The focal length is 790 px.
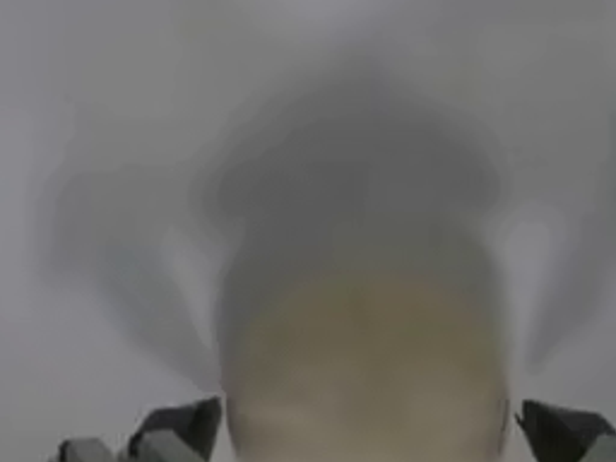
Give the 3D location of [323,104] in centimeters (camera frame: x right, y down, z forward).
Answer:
(0.5, -3.8, 23.9)

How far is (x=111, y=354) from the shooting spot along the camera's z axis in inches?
9.51

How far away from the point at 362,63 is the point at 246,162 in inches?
1.81

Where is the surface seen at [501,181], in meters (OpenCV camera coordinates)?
(0.060, -0.015, 0.242)

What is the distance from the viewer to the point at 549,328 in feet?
0.801

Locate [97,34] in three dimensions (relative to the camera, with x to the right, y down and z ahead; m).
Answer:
(-0.062, -0.058, 0.236)

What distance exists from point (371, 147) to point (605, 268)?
82 millimetres

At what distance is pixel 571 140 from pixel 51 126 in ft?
0.518

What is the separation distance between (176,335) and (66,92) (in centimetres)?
8.0

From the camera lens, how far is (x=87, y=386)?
242 mm

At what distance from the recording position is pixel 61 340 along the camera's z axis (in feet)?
0.790

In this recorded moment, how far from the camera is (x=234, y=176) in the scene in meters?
0.240

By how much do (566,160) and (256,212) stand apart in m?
0.097

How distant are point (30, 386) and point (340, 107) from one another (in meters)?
0.126

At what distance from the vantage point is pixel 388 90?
0.239 m

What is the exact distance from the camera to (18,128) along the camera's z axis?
237mm

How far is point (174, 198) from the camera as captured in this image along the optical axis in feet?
0.786

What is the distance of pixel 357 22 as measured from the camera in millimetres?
238
